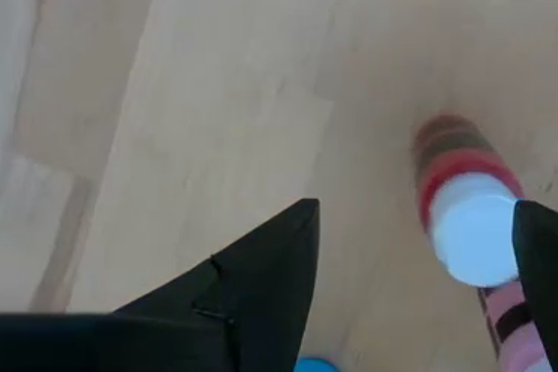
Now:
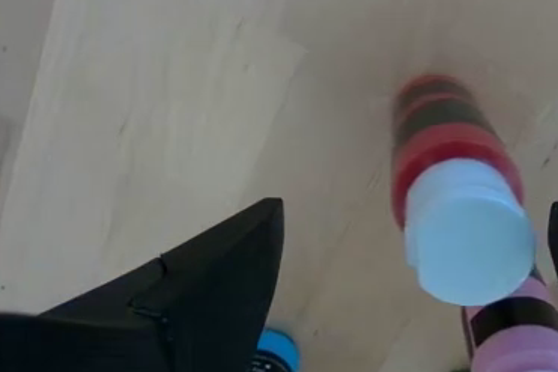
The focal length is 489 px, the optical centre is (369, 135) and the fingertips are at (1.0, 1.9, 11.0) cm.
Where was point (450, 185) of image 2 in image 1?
[464, 192]
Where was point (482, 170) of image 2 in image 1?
[489, 180]
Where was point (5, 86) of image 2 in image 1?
[85, 152]
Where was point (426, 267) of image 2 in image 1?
[453, 260]
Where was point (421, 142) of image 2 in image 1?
[438, 164]
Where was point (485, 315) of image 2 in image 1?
[508, 318]
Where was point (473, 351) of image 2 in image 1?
[499, 350]
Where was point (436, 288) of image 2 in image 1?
[461, 274]
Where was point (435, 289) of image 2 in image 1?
[460, 275]
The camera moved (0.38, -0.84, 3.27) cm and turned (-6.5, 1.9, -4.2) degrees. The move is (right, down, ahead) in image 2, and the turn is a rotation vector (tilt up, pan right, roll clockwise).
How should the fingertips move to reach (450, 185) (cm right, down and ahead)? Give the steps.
In image 1: (464, 192)
Lens distortion: small
Without the rotation = (464, 192) rotated by (6.5, -1.9, 4.2) degrees = (444, 142)
Disparity in y = 142 - 185 = -43 px
Pixels from centre = 142 - 135 = 7 px
Depth = (focal length * move down - pixels from centre * move ahead) / disparity = (489 * (-0.84) - 7 * 3.27) / (-43) = (-410.76 - 22.89) / (-43) = -433.65 / (-43) = 10.1 cm
Right of the camera = (x - centre x) * depth / focal length = (450 - 369) * 10.1 / 489 = 1.7 cm
Down from the camera = (y - centre y) * depth / focal length = (185 - 135) * 10.1 / 489 = 1.0 cm
Offset = (right, down, depth) - fingertips = (1.7, 1.0, 10.1) - (1.0, 1.9, 11.0) = (0.7, -0.9, -0.9) cm
Between the fingers? maybe
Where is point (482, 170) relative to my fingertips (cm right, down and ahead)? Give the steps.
In image 1: (489, 180)
Lens distortion: small
Without the rotation = (489, 180) rotated by (6.5, -1.9, 4.2) degrees = (470, 132)
Disparity in y = 132 - 170 = -38 px
Pixels from centre = 132 - 135 = -3 px
Depth = (focal length * move down - pixels from centre * move ahead) / disparity = (489 * (-0.84) - (-3) * 3.27) / (-38) = (-410.76 - (-9.81)) / (-38) = -400.95 / (-38) = 10.6 cm
Right of the camera = (x - centre x) * depth / focal length = (482 - 369) * 10.6 / 489 = 2.4 cm
Down from the camera = (y - centre y) * depth / focal length = (170 - 135) * 10.6 / 489 = 0.8 cm
Offset = (right, down, depth) - fingertips = (2.4, 0.8, 10.6) - (1.0, 1.9, 11.0) = (1.4, -1.1, -0.4) cm
Between the fingers? maybe
